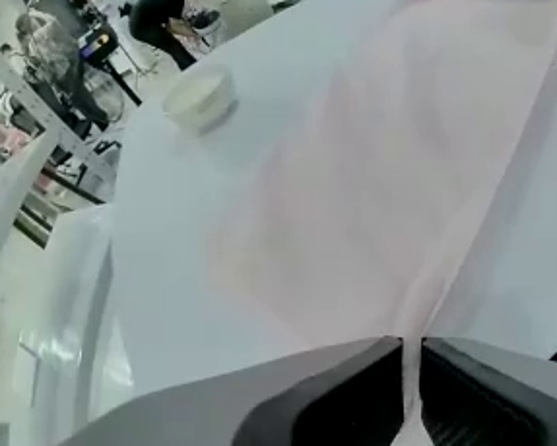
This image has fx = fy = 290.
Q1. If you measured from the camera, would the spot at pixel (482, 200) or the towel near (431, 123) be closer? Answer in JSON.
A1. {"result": "spot at pixel (482, 200)"}

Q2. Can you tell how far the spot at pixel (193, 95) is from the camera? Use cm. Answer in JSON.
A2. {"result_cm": 36.9}

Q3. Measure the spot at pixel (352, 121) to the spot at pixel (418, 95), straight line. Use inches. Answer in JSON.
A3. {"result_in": 2.8}

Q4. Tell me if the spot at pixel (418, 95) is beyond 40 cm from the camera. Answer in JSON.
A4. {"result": false}

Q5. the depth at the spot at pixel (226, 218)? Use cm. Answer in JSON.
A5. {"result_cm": 29.5}

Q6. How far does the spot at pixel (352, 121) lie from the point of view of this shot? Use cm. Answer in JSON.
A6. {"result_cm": 27.4}

